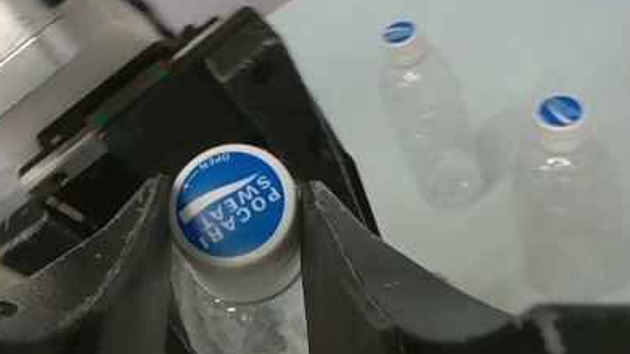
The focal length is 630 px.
Query: If the gripper were directly over the cap at pixel x=563, y=123 but should be over the bottle at pixel x=420, y=89, which way should it shift to correct the error, right or left?
Result: left
Query: Shove the bottle at pixel x=420, y=89 toward the cap at pixel x=563, y=123: does it go left or right in this picture?
Result: right
Query: A case fits the bottle at pixel x=420, y=89 snugly. Would there be room to spare if the cap at pixel x=563, y=123 were put in it instead?
Result: yes
Query: Which one would leave more free room on a small plate if set down on it, the cap at pixel x=563, y=123 or the bottle at pixel x=420, y=89?
Result: the cap
